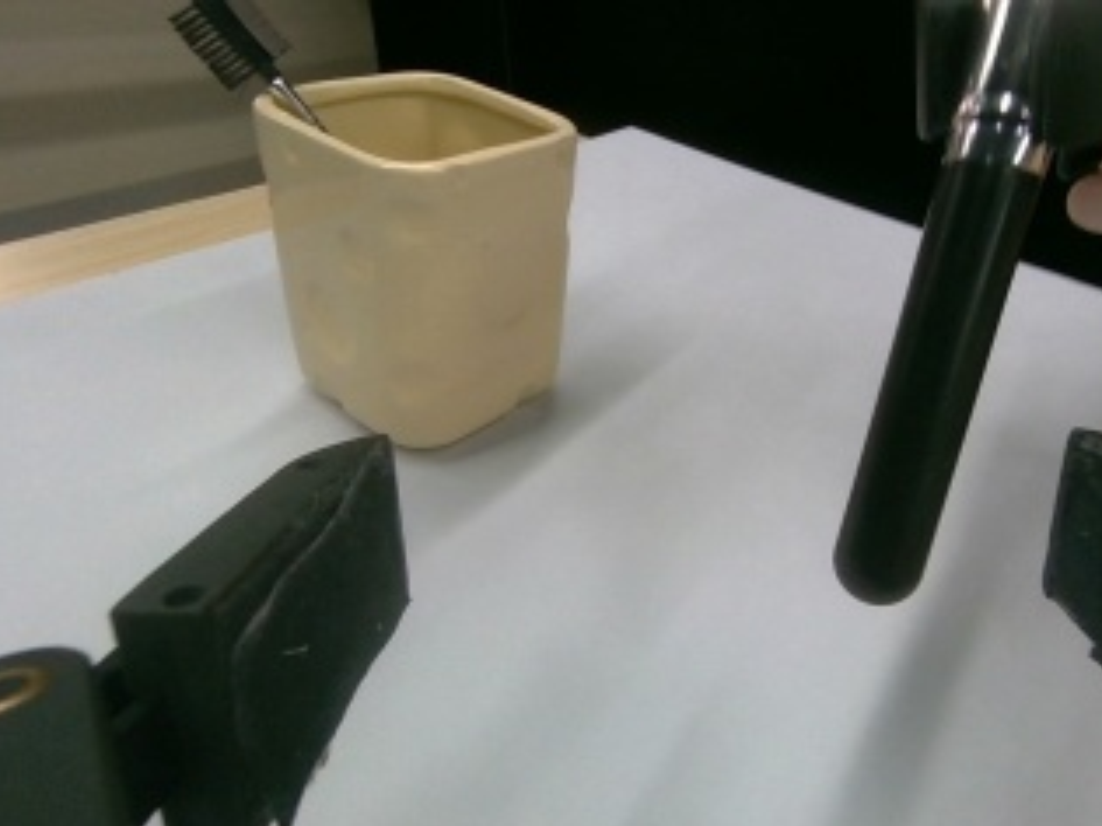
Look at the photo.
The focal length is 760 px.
Physically, between the stiff glossy black handle near (977, 222) and the cup near (421, 194), the wider object is the cup.
Carrying the stiff glossy black handle near (977, 222) to the cup near (421, 194) means a horizontal move to the left in the frame.
the depth move for the stiff glossy black handle near (977, 222) to reach the cup near (421, 194), relative to the camera, is farther
